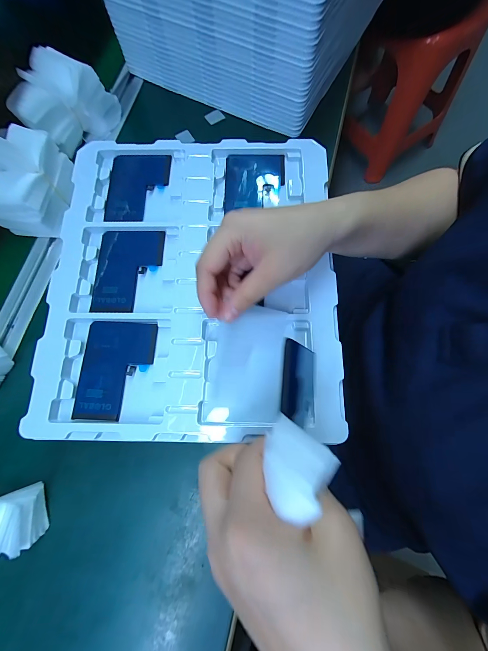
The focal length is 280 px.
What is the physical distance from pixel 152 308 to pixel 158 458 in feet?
0.492

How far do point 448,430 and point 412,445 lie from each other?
0.101 ft

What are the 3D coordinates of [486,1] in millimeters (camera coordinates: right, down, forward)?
(656, -875, 756)

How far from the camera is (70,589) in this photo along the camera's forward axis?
25.8cm

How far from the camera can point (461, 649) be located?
18.3 cm

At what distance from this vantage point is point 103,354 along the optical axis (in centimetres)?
26.4

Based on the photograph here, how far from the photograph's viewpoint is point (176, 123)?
45.0 centimetres

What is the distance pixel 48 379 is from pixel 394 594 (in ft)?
1.051

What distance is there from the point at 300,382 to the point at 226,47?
0.387m

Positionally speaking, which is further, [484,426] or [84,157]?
[84,157]

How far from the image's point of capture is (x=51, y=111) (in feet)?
1.087

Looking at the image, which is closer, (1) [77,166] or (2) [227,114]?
(1) [77,166]

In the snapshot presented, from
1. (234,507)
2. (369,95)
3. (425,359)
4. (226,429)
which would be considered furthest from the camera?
(369,95)

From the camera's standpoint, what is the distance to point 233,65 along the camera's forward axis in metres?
0.337

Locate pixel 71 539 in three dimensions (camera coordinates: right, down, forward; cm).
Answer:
(-16.6, 20.6, 26.9)

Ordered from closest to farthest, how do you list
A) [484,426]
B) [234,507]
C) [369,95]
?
[234,507] < [484,426] < [369,95]

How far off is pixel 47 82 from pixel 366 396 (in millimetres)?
509

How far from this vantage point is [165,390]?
250 millimetres

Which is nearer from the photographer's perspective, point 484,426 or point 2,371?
point 484,426

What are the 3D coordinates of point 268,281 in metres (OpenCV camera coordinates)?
(0.019, -0.035, 0.222)

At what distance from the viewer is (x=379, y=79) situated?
45.76 inches

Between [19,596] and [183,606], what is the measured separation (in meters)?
0.153

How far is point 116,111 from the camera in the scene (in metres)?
0.384
